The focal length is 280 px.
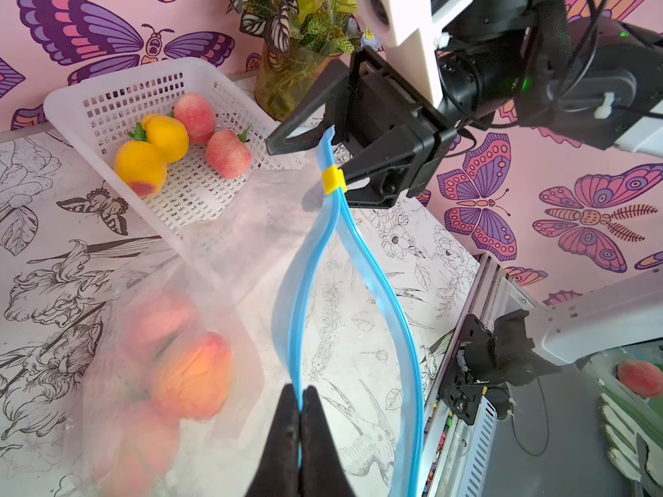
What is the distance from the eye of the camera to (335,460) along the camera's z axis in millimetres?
67

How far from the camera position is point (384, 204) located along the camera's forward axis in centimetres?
23.2

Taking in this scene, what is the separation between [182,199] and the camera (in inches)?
16.95

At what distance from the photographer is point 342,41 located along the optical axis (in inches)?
19.01

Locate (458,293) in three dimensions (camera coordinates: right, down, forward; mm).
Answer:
(274, 91, 648)

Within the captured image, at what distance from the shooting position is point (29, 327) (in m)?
0.280

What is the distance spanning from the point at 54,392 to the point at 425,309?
572 mm

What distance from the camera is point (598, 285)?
67.1 centimetres

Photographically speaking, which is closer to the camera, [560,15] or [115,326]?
[560,15]

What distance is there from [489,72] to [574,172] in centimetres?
50.0

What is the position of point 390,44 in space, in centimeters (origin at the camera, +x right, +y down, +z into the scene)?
(3.0, -10.0, 14.8)

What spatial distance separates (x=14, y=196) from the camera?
1.062 feet

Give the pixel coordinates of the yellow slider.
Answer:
(333, 181)

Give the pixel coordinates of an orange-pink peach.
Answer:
(192, 375)

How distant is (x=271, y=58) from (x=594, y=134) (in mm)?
533

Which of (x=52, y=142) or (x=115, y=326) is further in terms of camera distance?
(x=52, y=142)

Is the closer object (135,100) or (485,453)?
(135,100)

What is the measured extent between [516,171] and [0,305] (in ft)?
2.851

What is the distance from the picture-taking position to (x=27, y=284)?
29.5 cm
